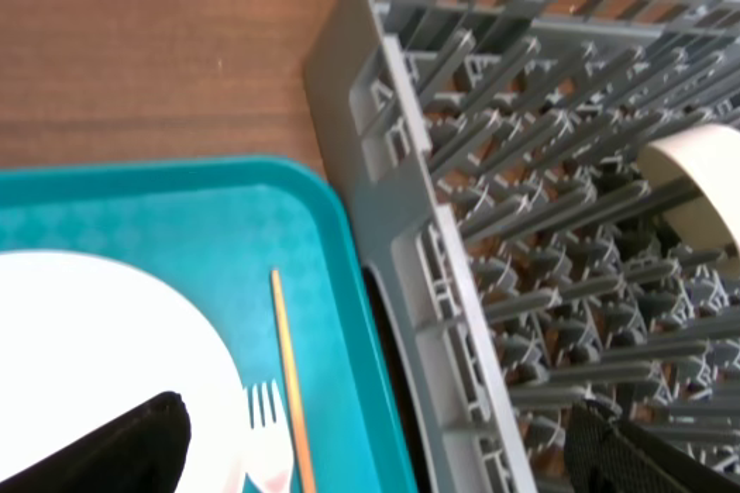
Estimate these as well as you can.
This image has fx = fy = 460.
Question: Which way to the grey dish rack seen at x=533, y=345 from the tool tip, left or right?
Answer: Right.

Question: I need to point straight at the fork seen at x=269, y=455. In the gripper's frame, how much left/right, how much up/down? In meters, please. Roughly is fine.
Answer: Left: 0.06 meters / down: 0.13 meters.

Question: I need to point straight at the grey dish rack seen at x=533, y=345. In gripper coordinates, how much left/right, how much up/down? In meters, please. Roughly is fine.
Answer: Right: 0.10 meters / down: 0.11 meters.

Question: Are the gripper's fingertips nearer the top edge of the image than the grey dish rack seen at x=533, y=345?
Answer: No.

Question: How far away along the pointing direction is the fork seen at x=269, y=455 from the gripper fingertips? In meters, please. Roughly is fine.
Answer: 0.10 meters.

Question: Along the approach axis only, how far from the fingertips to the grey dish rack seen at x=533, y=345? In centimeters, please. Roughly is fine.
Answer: 17 centimeters.

